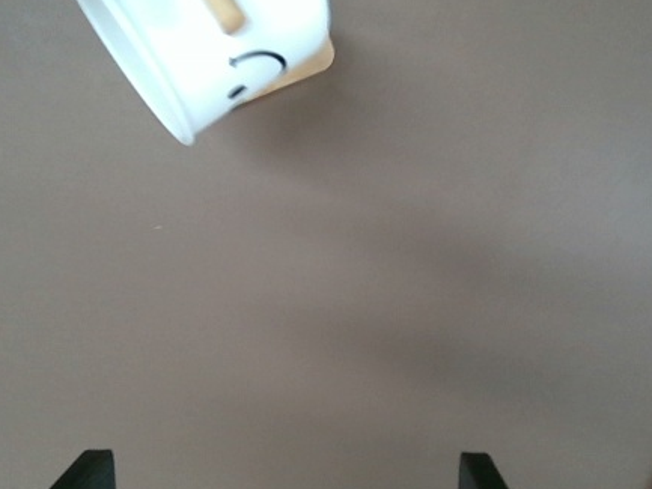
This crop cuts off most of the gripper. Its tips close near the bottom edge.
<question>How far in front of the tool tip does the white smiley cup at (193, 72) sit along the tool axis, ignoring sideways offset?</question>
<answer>0.086 m</answer>
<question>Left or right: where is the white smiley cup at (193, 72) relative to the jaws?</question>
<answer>left</answer>
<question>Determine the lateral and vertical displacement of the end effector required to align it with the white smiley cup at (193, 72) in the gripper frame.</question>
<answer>left by 0.043 m, then up by 0.133 m</answer>
